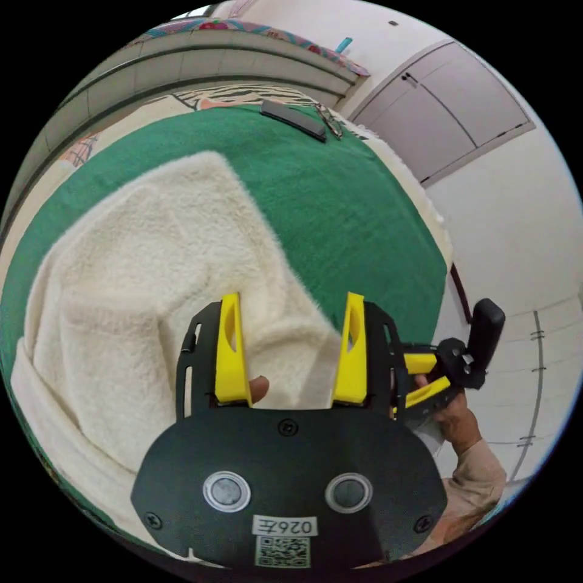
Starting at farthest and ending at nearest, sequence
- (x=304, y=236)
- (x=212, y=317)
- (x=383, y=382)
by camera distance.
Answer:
(x=304, y=236) → (x=212, y=317) → (x=383, y=382)

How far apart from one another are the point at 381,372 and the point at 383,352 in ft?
0.038

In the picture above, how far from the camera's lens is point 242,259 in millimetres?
131

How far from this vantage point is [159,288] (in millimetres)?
105

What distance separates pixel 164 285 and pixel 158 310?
0.065ft

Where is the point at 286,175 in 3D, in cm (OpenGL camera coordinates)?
(-1.1, 17.2, -20.6)

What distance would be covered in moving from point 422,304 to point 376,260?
16.6 cm

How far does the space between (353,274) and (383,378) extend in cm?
16.9

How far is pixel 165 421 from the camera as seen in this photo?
8.5cm

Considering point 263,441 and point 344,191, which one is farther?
point 344,191

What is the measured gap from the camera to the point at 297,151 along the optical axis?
0.230 m

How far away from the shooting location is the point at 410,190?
392 millimetres

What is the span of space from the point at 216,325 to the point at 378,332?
0.293 feet

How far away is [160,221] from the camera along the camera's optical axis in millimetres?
107

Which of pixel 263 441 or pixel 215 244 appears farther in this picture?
pixel 215 244

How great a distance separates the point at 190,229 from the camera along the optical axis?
118 mm

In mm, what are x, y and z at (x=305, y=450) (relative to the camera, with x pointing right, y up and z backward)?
(4, -47, -39)

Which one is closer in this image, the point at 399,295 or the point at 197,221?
the point at 197,221

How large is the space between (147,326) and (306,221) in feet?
0.656

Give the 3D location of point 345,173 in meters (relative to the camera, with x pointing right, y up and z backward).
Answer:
(0.097, 0.234, -0.267)

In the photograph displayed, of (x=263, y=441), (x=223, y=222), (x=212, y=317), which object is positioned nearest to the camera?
(x=263, y=441)

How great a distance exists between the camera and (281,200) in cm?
19.4

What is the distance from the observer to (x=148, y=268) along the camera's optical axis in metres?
0.102
